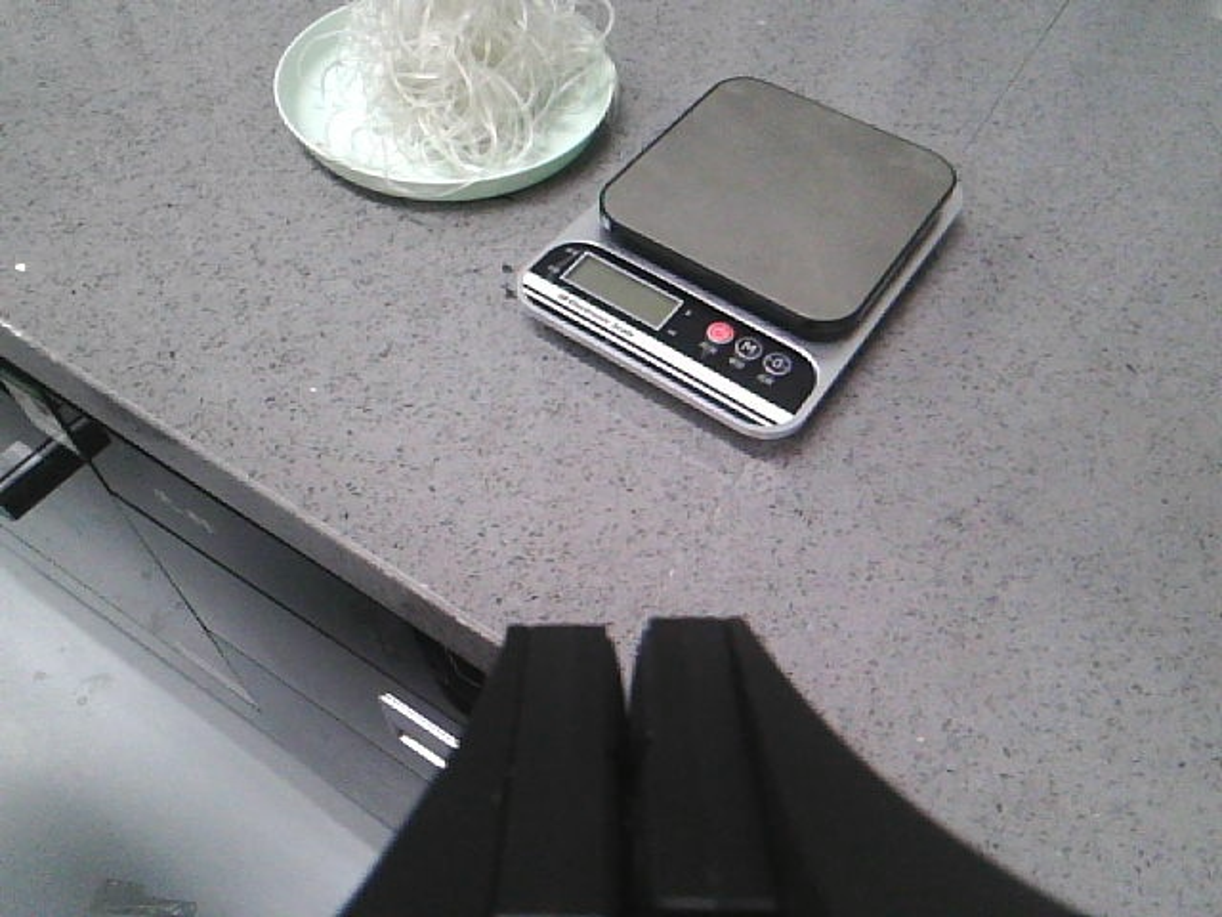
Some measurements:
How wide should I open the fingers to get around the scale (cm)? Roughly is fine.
14 centimeters
